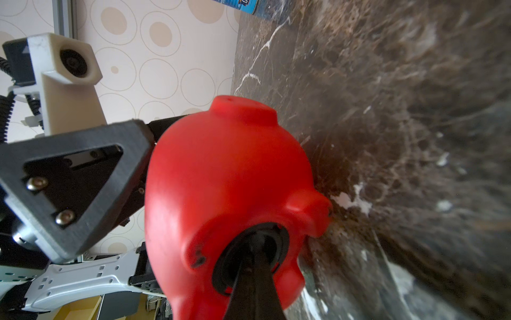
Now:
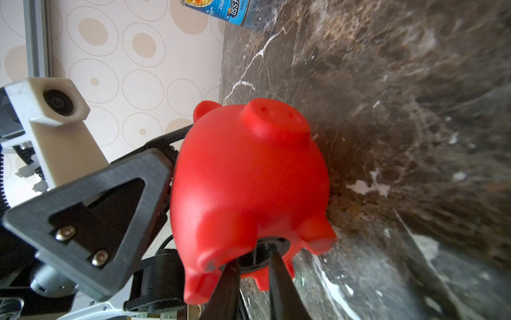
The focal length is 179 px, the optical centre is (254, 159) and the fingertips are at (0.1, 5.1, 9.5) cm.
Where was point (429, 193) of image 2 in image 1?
[410, 219]
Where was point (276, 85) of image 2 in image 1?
[278, 80]
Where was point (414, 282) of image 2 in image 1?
[385, 314]
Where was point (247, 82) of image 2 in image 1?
[254, 74]
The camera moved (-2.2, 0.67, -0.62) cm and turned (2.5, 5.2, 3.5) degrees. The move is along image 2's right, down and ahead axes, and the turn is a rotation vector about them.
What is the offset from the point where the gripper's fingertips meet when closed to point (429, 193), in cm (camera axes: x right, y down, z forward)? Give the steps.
Match in image 1: (410, 219)
Lens distortion: small
Corrected for the turn = (410, 219) rotated by (-2.5, -5.2, -3.5) degrees = (389, 215)
Shift in x = 389 - 429 = -40 px
Pixels from centre = 389 - 254 = 135 px
Depth = (focal length * move right - pixels from centre * move ahead) / shift = (179 * (-2.2) - 135 * (-0.62)) / (-40) = (-393.8 - (-83.7)) / (-40) = -310.1 / (-40) = 7.8 cm
Right of the camera = (x - centre x) * depth / focal length = (429 - 254) * 7.8 / 179 = 7.6 cm
Down from the camera = (y - centre y) * depth / focal length = (193 - 159) * 7.8 / 179 = 1.5 cm
Offset = (right, down, depth) - fingertips = (7.6, 1.5, 7.8) - (0.1, 5.1, 9.5) = (7.5, -3.6, -1.7) cm
Between the fingers? no
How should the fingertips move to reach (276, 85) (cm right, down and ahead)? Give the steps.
Match in image 1: (278, 80)
Lens distortion: small
Corrected for the turn = (278, 80) rotated by (-2.5, -5.2, -3.5) degrees = (257, 89)
Shift in x = 257 - 276 = -19 px
Pixels from centre = 257 - 254 = 3 px
Depth = (focal length * move right - pixels from centre * move ahead) / shift = (179 * (-2.2) - 3 * (-0.62)) / (-19) = (-393.8 - (-1.86)) / (-19) = -391.94 / (-19) = 20.6 cm
Right of the camera: about 2.6 cm
Down from the camera: about -7.9 cm
Offset = (right, down, depth) - fingertips = (2.6, -7.9, 20.6) - (0.1, 5.1, 9.5) = (2.5, -13.0, 11.1) cm
Between the fingers? no
